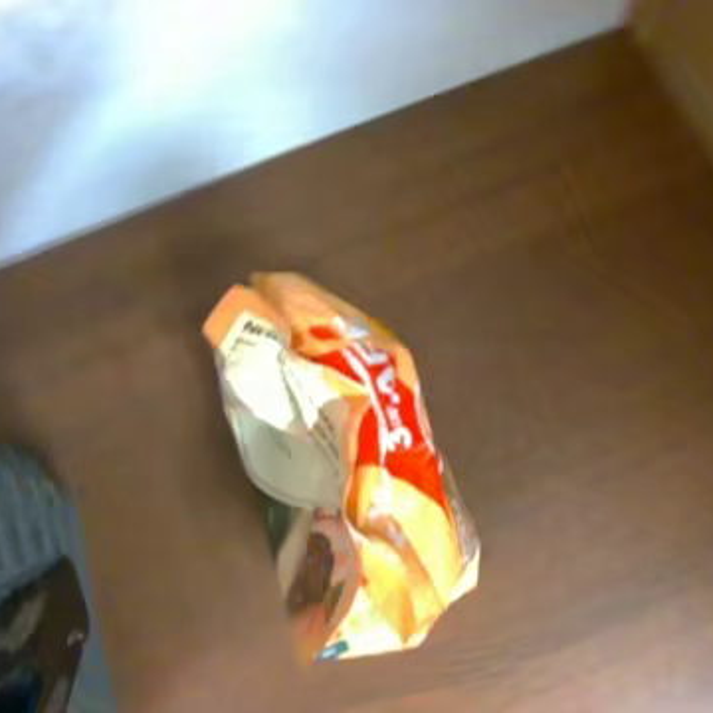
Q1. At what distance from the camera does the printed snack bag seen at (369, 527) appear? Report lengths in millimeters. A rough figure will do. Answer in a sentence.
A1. From the look of it, the printed snack bag seen at (369, 527) is 289 millimeters from the camera.

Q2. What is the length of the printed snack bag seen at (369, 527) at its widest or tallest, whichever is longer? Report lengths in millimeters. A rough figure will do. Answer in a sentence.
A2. From one end to the other, the printed snack bag seen at (369, 527) is roughly 187 millimeters.

